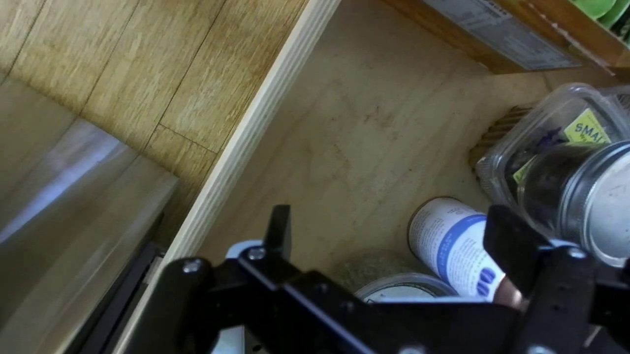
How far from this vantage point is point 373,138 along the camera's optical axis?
0.312 metres

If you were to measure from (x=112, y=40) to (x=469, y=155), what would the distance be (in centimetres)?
74.3

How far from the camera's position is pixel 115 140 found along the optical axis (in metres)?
0.784

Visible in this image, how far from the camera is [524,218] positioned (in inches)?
10.74

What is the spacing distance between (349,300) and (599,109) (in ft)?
0.953

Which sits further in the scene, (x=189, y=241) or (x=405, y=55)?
(x=405, y=55)

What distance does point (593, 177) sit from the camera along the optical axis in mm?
218

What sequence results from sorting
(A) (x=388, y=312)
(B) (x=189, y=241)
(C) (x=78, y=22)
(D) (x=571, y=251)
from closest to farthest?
(A) (x=388, y=312)
(D) (x=571, y=251)
(B) (x=189, y=241)
(C) (x=78, y=22)

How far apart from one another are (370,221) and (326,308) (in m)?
0.248

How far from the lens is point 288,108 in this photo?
294mm

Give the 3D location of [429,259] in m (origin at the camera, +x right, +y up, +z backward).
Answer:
(0.094, -0.067, -0.299)

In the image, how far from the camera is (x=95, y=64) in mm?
747

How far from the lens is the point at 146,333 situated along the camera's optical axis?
83 mm

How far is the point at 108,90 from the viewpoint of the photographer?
764 millimetres

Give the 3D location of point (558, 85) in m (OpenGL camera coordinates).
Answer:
(0.224, 0.086, -0.334)

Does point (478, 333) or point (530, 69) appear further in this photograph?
point (530, 69)

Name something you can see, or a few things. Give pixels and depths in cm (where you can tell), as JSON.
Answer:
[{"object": "metal-lidded jar", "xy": [610, 211], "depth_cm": 22.3}, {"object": "clear plastic box", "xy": [556, 133]}, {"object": "blue-and-white can", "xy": [452, 245], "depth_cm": 27.0}]

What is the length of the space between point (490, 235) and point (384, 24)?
0.669ft
